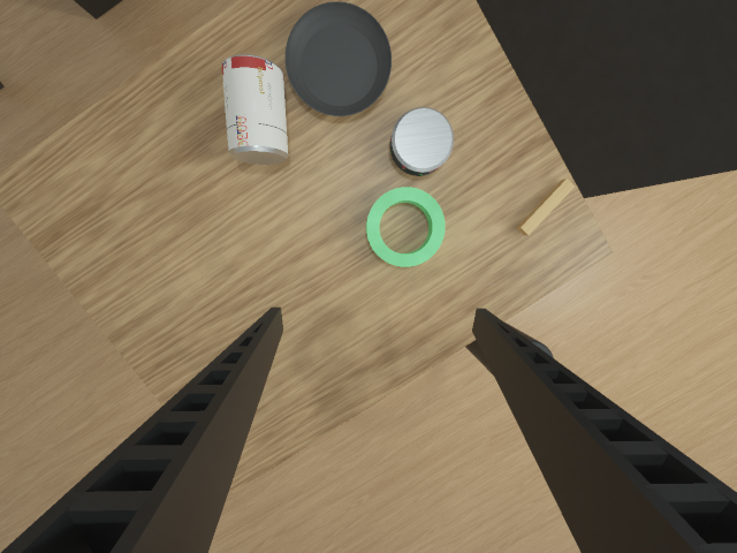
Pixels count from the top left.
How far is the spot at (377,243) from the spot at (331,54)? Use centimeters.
26.8 cm
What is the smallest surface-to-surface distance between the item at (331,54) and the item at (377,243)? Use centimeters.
11.4 cm
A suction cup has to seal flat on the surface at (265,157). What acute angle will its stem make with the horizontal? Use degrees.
0°
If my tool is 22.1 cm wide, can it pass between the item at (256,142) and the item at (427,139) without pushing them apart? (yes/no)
No
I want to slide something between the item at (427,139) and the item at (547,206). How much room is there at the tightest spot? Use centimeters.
14.9 cm
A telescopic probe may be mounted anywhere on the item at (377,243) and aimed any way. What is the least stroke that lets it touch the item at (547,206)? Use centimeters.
11.6 cm
